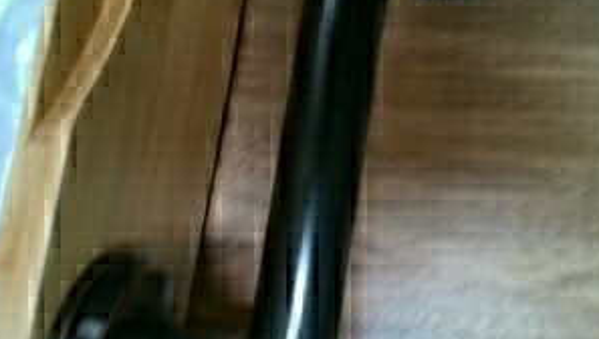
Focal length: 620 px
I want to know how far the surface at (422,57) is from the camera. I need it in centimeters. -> Maybe 22.0 cm.
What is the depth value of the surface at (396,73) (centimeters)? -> Looks like 22.1 cm.
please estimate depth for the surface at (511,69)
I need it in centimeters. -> I'd say 21.3 cm.
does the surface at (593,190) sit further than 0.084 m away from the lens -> yes
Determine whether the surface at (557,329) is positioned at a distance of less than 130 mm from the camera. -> no
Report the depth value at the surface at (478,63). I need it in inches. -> 8.5 in.
